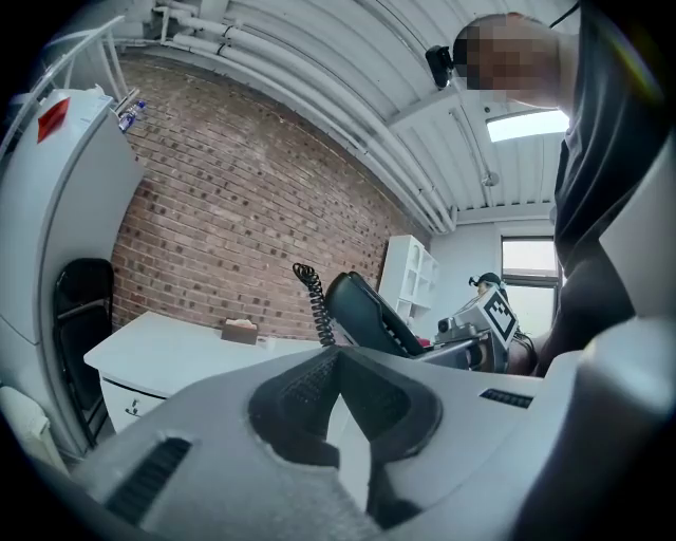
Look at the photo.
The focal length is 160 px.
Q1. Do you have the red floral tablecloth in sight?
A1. no

Q2. Locate the telephone handset with one point.
A2. (364, 312)

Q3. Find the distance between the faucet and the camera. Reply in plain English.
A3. I don't see the faucet anywhere in the frame.

